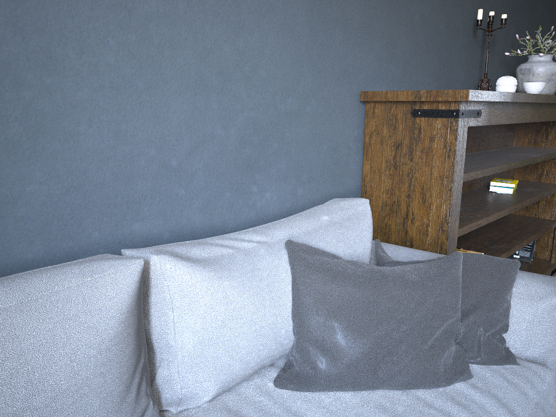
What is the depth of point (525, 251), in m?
3.269
